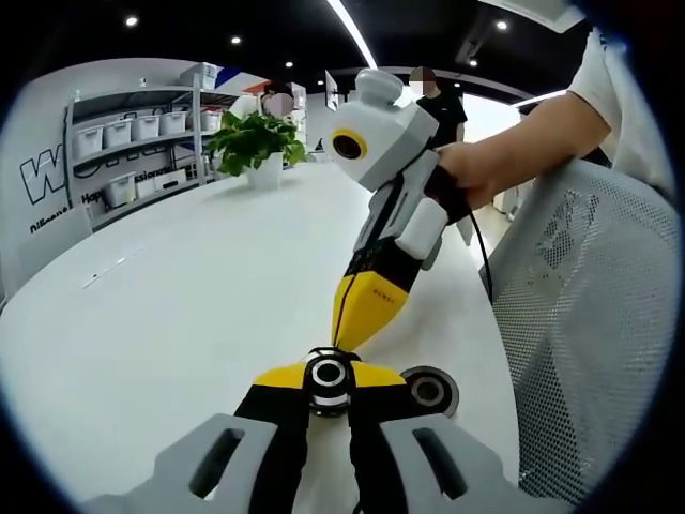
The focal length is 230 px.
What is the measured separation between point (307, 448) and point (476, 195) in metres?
0.226

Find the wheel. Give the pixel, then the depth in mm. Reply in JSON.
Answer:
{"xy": [330, 383], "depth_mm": 107}

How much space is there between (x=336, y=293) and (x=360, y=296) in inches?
1.57

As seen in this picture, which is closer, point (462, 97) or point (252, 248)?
point (252, 248)

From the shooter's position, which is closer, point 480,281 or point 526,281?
point 526,281

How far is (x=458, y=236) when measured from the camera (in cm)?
35.0

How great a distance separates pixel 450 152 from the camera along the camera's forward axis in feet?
0.491

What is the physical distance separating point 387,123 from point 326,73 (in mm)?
2110

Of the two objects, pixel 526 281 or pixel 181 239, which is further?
pixel 181 239

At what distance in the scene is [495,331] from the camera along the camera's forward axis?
0.529 feet

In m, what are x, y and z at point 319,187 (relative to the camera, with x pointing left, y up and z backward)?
(0.062, 0.242, -0.714)

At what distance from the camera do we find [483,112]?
12.245ft

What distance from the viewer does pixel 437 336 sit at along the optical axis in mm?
165

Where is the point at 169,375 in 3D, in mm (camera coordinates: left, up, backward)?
(130, -87, -122)

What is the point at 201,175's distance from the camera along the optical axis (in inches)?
80.79

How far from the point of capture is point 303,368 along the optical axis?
0.327ft

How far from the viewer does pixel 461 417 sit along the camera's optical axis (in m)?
0.101

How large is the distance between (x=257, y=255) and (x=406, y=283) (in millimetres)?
230
